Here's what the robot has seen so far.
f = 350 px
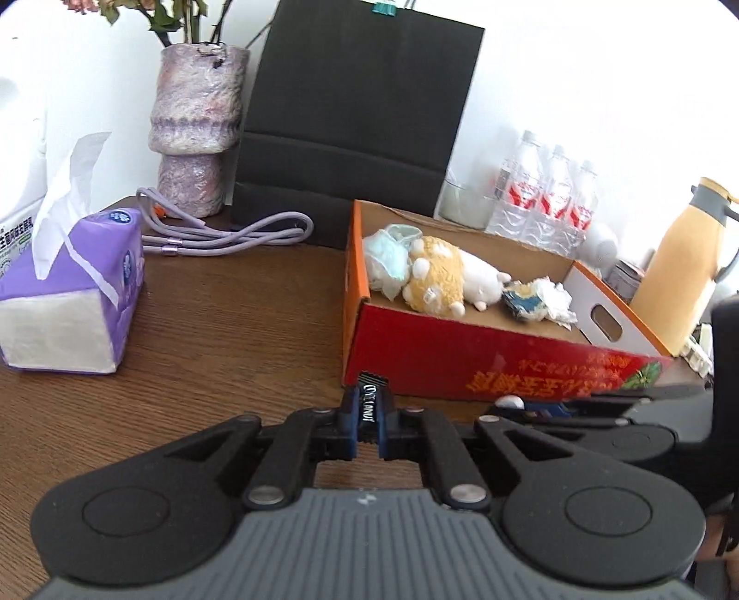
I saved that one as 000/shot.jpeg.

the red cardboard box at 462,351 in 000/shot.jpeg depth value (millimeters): 213
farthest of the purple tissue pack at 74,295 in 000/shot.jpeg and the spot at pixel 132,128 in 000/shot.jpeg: spot at pixel 132,128 in 000/shot.jpeg
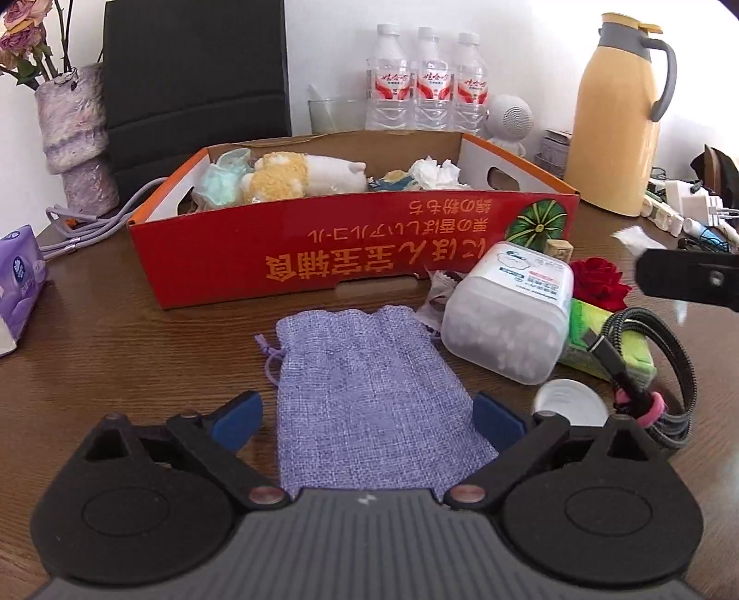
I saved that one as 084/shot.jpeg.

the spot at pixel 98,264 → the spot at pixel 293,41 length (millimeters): 403
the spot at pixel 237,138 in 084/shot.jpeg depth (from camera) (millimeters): 371
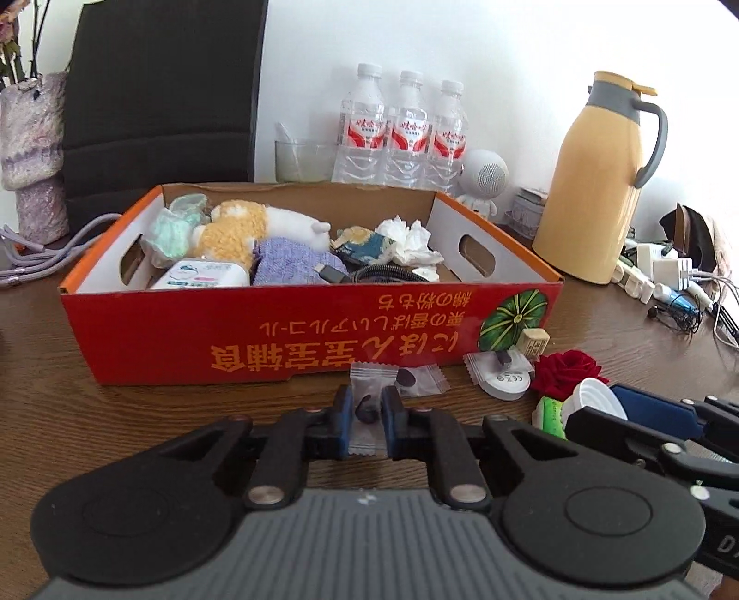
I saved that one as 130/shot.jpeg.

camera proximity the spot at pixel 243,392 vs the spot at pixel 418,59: spot at pixel 243,392
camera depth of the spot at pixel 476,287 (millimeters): 198
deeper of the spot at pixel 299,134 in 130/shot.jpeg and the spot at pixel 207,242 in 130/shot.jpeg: spot at pixel 299,134 in 130/shot.jpeg
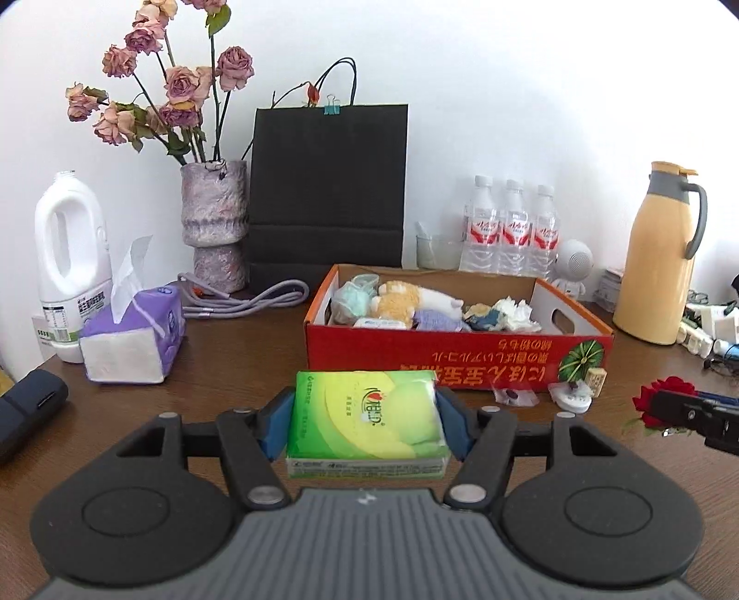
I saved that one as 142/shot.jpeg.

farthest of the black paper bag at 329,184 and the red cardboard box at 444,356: black paper bag
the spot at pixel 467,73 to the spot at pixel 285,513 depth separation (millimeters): 464
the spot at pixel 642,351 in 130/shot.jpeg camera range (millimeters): 291
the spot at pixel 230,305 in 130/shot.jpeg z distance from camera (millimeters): 161
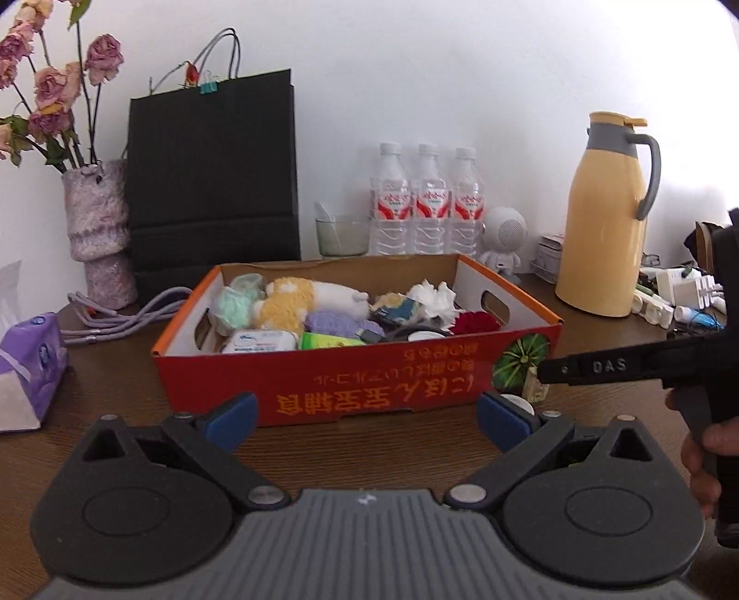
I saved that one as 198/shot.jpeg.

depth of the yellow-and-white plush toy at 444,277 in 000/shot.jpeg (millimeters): 309
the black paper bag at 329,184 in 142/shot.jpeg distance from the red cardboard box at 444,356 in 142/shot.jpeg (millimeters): 333
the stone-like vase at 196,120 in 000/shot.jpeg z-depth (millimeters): 334
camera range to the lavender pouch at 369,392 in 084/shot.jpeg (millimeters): 156
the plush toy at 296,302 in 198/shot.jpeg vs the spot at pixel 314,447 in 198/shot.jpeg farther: plush toy at 296,302 in 198/shot.jpeg
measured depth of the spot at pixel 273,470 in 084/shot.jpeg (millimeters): 136
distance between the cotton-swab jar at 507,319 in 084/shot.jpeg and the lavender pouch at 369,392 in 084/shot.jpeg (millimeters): 74
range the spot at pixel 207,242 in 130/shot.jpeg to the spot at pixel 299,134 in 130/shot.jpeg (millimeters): 276
